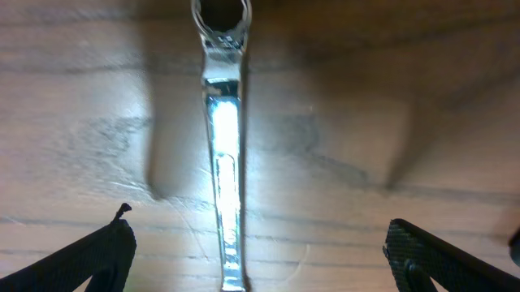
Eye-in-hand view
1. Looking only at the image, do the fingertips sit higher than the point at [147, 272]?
Yes.
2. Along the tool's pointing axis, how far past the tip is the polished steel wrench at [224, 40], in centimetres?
It's 1.0 cm.
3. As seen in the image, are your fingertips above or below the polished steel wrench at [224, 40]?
In the image, the fingertips are below the polished steel wrench at [224, 40].
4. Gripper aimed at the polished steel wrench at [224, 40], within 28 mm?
No
